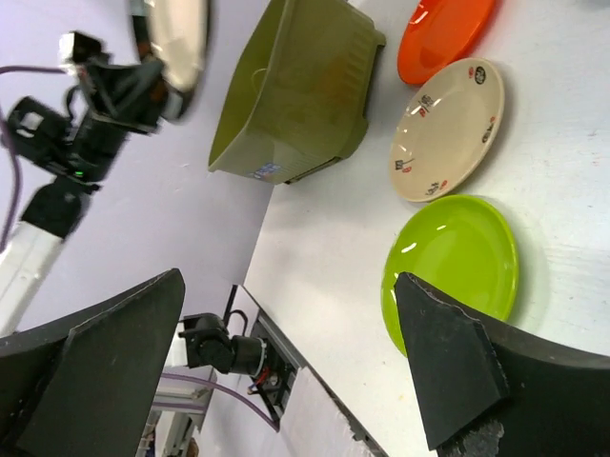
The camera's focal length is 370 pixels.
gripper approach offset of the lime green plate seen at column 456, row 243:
4.8 in
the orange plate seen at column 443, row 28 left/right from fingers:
6.5 in to the right
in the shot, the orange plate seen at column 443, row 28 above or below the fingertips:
above
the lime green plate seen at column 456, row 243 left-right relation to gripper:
right
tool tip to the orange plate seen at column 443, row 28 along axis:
15.0 in
